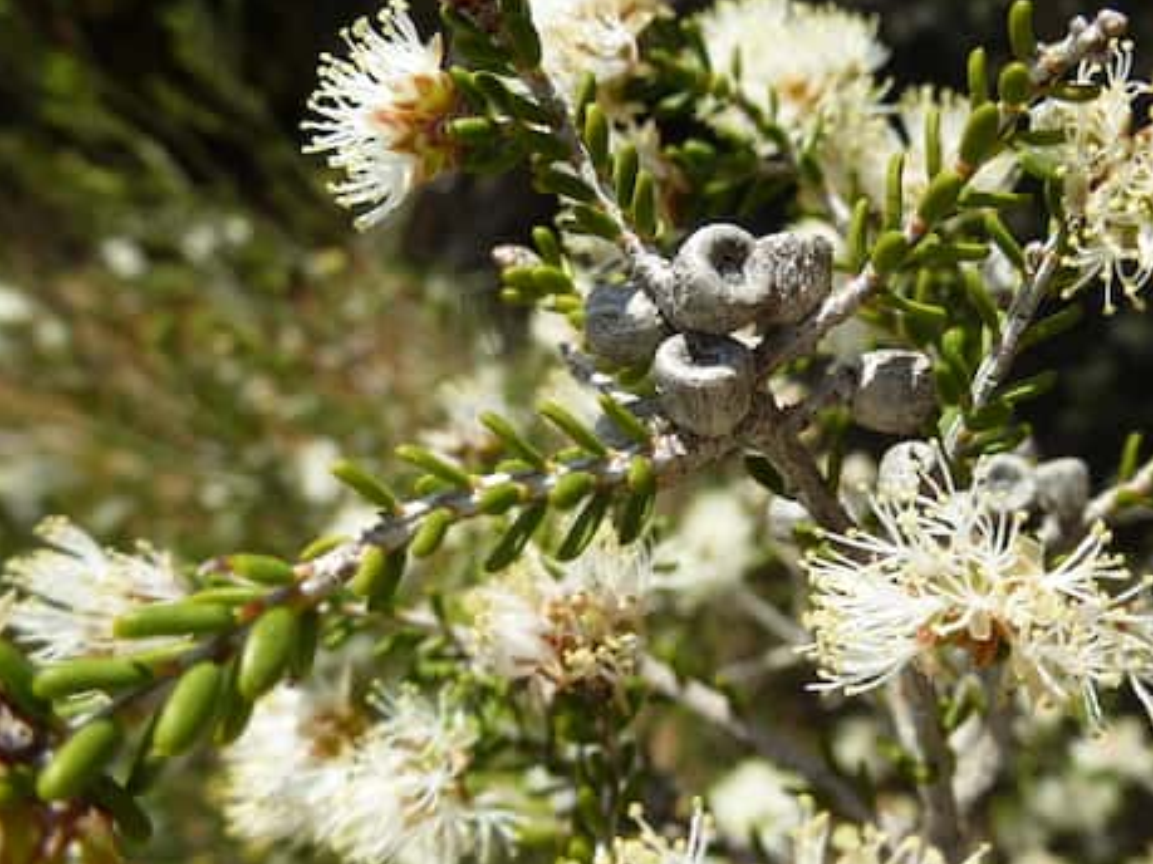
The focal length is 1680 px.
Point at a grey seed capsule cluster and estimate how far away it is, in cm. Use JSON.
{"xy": [709, 317], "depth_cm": 7.3}
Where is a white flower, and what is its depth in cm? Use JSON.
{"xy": [1003, 611], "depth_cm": 7.6}
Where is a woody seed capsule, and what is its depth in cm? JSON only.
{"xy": [719, 282], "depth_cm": 7.2}
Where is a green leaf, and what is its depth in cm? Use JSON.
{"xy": [174, 621], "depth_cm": 6.5}
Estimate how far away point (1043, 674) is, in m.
0.075
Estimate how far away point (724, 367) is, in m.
0.072
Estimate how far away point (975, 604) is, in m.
0.075
